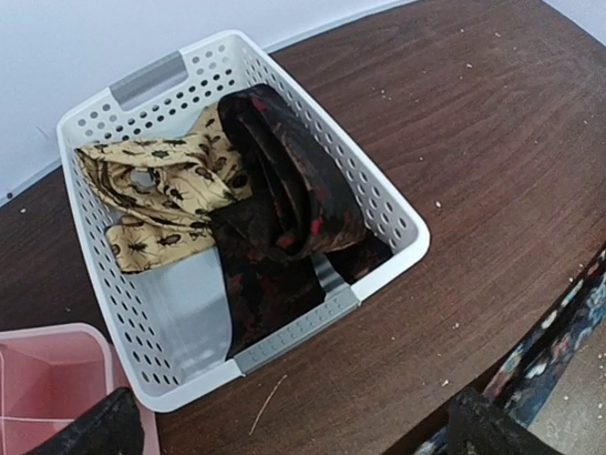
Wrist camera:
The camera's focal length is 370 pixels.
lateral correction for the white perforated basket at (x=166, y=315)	left
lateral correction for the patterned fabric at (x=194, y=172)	left
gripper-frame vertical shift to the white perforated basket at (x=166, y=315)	down 0.109 m
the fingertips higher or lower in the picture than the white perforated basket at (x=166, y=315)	lower
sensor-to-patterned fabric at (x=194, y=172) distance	0.286 m
